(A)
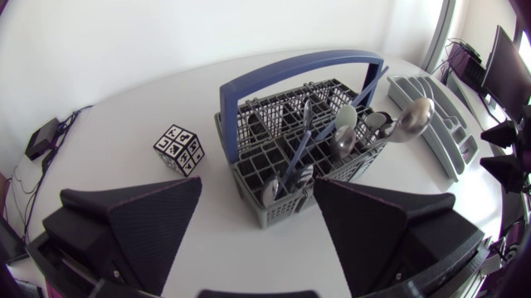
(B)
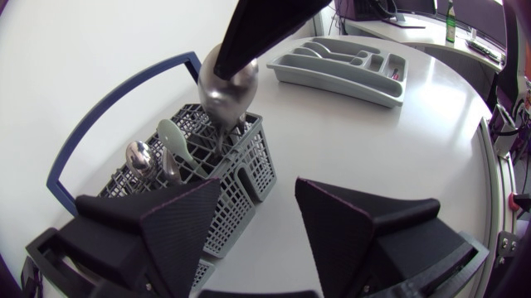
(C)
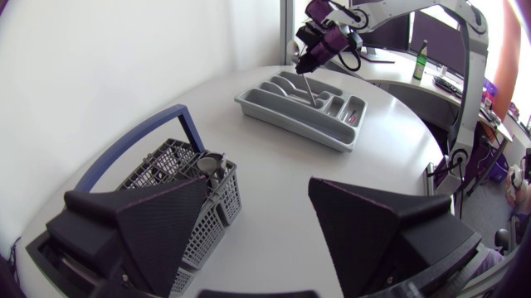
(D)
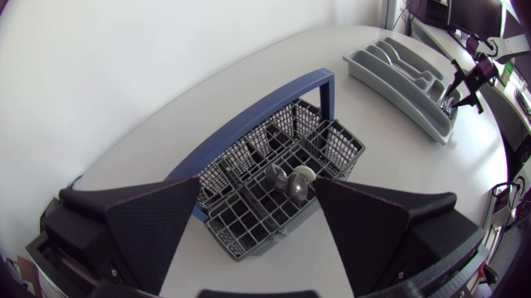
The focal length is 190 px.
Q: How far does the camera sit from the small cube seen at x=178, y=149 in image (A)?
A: roughly 287 millimeters
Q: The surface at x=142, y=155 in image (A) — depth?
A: roughly 352 millimeters
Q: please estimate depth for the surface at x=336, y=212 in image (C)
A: roughly 78 millimeters
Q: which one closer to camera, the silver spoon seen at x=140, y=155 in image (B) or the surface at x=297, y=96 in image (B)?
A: the silver spoon seen at x=140, y=155 in image (B)
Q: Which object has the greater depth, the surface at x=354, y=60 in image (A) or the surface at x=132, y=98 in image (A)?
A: the surface at x=132, y=98 in image (A)
